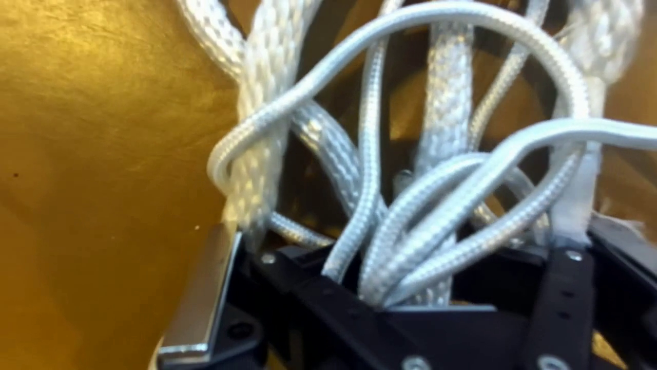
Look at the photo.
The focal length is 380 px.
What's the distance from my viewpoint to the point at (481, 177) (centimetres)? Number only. 10.9
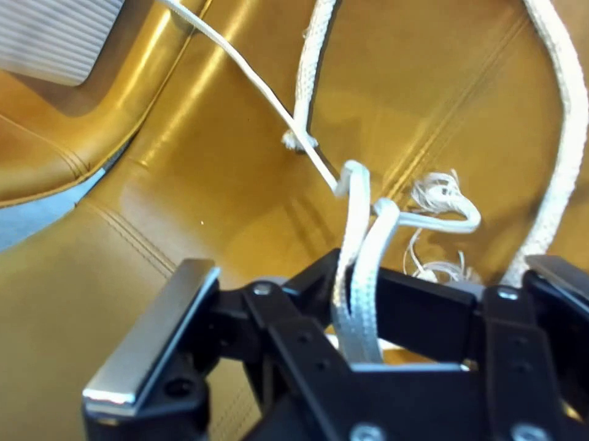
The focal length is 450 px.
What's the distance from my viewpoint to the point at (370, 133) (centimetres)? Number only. 36.8
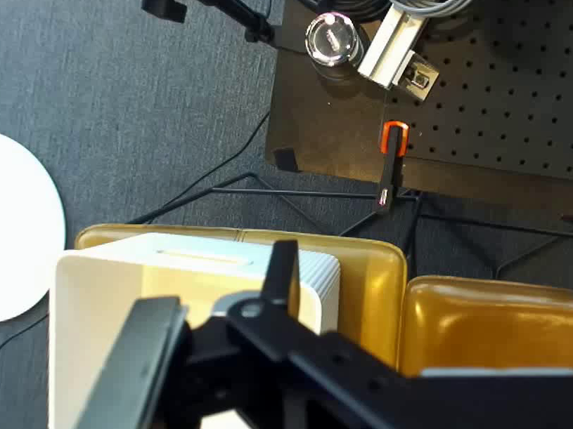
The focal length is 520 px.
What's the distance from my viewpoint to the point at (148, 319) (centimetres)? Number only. 11.3
